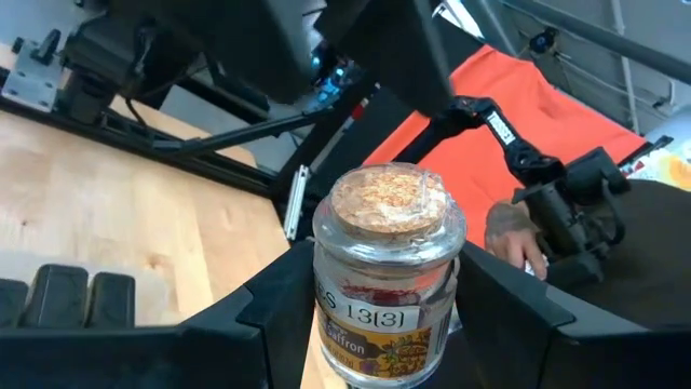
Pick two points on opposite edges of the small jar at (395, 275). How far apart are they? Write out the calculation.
Physical span ≈ 3.5 cm
Edges: (315, 275), (455, 275)
Apparent span = 455 - 315 = 140 px
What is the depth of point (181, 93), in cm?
87.3
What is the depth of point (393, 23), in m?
0.120
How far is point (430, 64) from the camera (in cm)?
11.2
